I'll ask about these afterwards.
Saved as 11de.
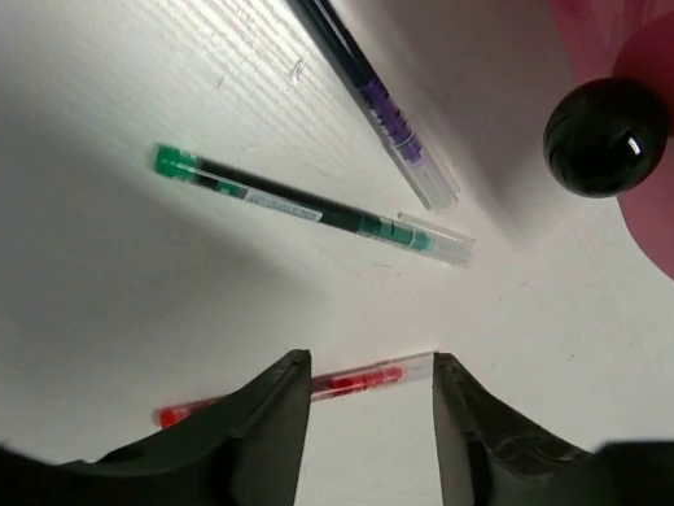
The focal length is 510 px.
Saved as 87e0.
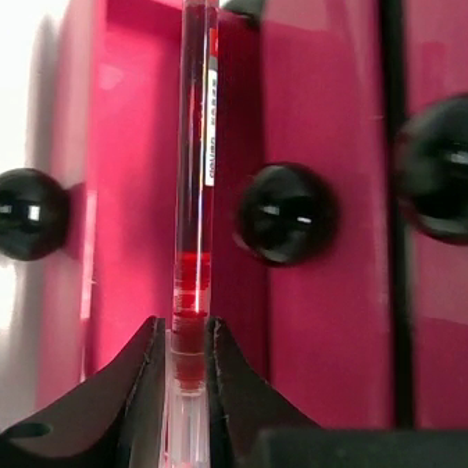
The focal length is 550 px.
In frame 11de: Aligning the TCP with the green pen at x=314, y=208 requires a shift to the left.
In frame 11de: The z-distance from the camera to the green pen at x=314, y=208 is 19.0 cm.
